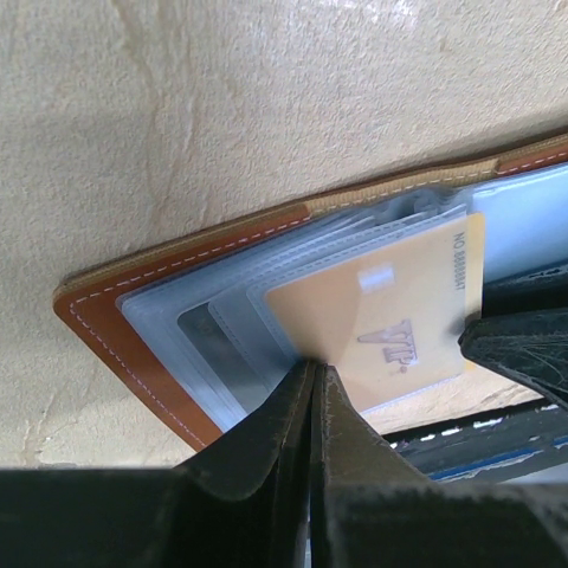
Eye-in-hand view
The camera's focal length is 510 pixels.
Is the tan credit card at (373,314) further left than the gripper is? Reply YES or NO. NO.
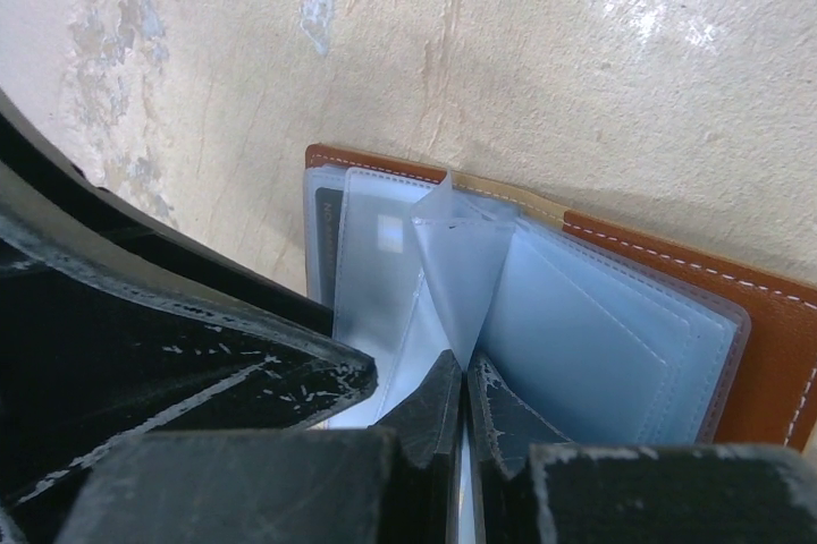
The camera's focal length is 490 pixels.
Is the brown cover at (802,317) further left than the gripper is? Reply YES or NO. NO.
